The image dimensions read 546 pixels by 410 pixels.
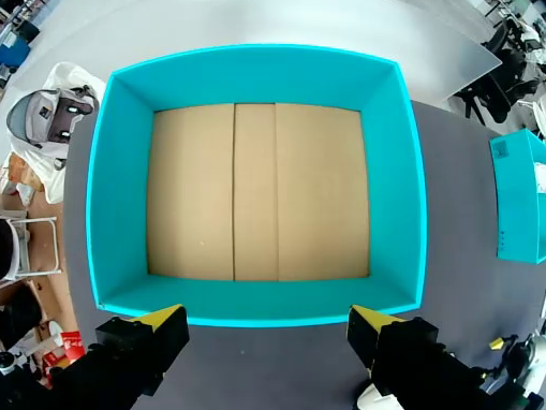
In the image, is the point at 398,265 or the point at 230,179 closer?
the point at 398,265

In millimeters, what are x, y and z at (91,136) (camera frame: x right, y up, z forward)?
(-367, 149, 339)

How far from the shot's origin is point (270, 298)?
247 millimetres

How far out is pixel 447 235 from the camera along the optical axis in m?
0.346

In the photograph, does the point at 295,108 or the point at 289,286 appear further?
the point at 295,108

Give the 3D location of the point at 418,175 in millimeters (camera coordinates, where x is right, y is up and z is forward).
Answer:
(157, 35, 207)

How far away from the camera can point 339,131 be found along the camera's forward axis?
1.131 ft

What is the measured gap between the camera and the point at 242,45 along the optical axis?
0.209 meters

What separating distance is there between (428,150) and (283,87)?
0.297 metres

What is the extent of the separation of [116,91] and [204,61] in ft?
0.413

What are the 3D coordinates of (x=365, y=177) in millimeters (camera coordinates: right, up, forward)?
(148, 46, 342)

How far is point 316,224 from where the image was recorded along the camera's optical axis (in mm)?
332

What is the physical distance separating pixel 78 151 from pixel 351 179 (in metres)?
0.531

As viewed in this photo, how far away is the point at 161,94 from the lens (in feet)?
0.946

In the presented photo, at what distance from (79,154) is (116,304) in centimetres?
34.6

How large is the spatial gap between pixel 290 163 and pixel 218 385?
0.413 m

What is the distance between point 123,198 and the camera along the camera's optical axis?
0.265 metres

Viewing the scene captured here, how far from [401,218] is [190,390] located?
1.537 feet

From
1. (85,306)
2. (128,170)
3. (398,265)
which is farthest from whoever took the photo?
(85,306)

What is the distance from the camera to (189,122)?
33.8cm

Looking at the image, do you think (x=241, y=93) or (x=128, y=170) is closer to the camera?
(x=128, y=170)

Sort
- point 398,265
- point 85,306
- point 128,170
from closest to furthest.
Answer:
1. point 398,265
2. point 128,170
3. point 85,306

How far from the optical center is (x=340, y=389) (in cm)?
31.7
